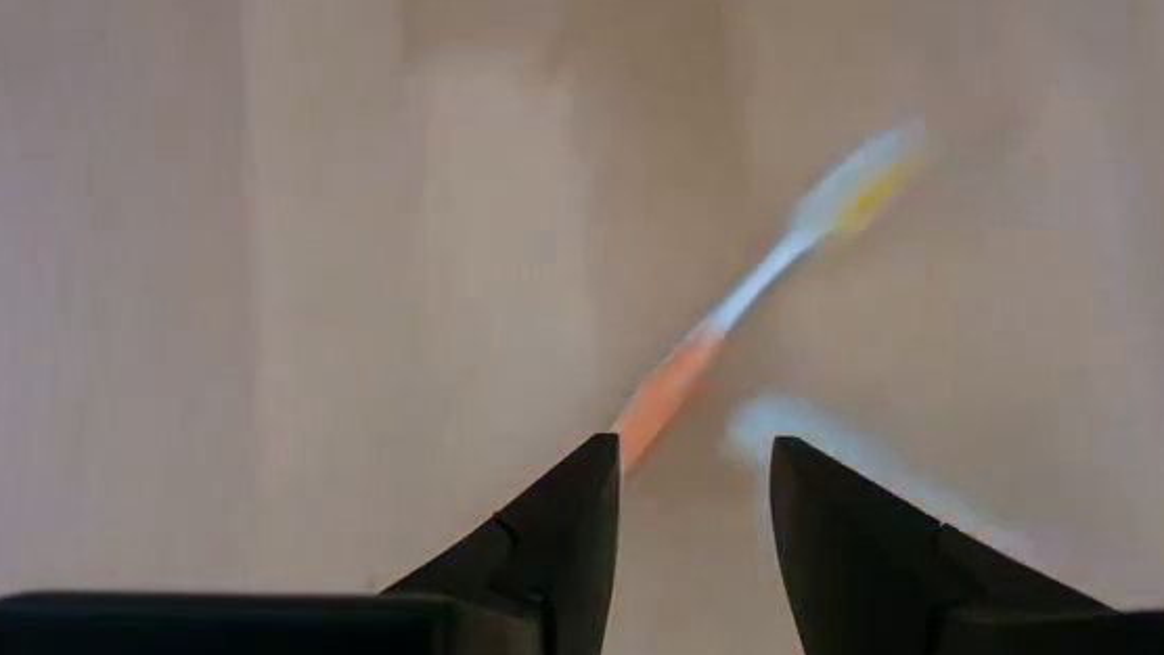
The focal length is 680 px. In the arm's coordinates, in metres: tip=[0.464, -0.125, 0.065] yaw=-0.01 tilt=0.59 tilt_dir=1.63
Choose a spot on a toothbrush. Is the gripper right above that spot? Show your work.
Toothbrush: at (840, 206)
Where the gripper would land: (684, 482)
Gap right in the image ≈ 0.044 m
Gap up in the image ≈ 0.073 m
Image right, in the arm's axes = (cos(yaw), sin(yaw)) = (cos(-0.01), sin(-0.01)) = (1.000, -0.010)
Image up, in the arm's axes = (-sin(yaw), cos(yaw)) = (0.010, 1.000)
Move = gap right × image right + gap up × image up = 0.044 × (1.000, -0.010) + 0.073 × (0.010, 1.000) = (0.045, 0.073) m
Goal = tip + move = (0.464, -0.125) + (0.045, 0.073) = (0.509, -0.052) m
Distance to move = √(0.045² + 0.073²) = 0.086 m
Lined up (within 0.02 m)? 0.086 ≥ 0.02, so no
